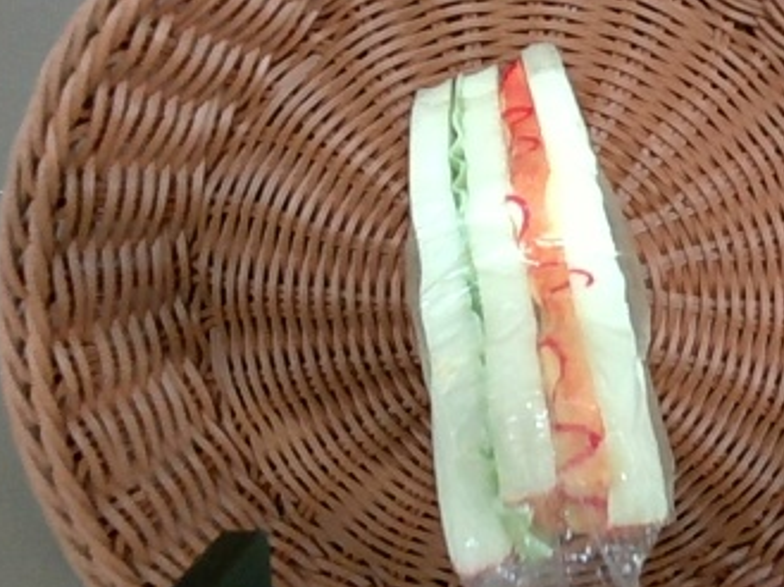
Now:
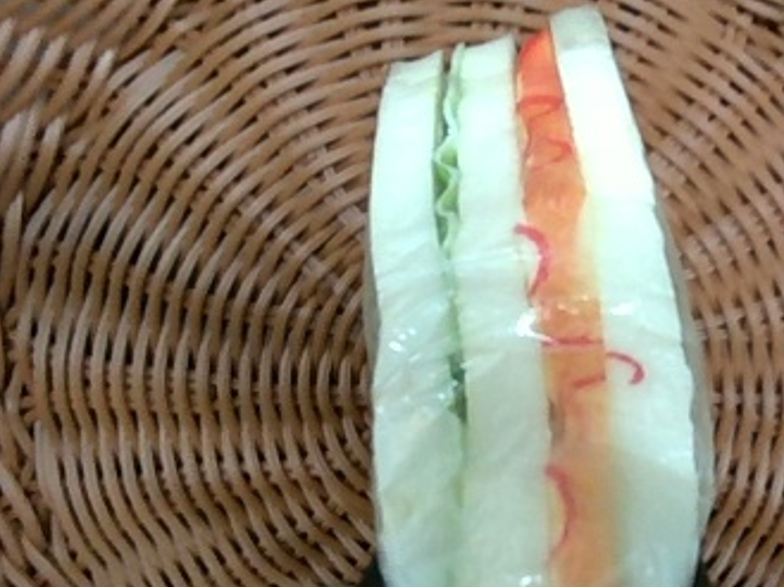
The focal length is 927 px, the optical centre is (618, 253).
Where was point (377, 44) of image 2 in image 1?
[461, 47]
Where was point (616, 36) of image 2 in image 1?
[634, 39]
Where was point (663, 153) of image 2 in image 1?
[669, 123]
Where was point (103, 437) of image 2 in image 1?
[261, 339]
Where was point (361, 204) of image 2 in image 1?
hidden
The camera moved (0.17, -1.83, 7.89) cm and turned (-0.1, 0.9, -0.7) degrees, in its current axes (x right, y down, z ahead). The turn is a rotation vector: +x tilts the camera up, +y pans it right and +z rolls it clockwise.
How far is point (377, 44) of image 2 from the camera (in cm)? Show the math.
Same point in image 1: (461, 47)
Lens distortion: small
With the camera's turn undone = (461, 47) rotated by (0.1, -0.9, 0.7) degrees = (448, 43)
Shift in x = 448 - 377 = 71 px
Pixels from centre = 448 - 618 = -170 px
Depth = (focal length × move right - pixels from centre × move ahead) / shift = (927 × 0.17 - (-170) × 7.89) / 71 = (157.59 - (-1341.3)) / 71 = 1498.89 / 71 = 21.1 cm
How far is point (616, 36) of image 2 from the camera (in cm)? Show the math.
Same point in image 1: (634, 39)
Lens distortion: small
With the camera's turn undone = (634, 39) rotated by (0.1, -0.9, 0.7) degrees = (622, 37)
Shift in x = 622 - 616 = 6 px, too small to triangulate
Depth ≈ 21.5 cm
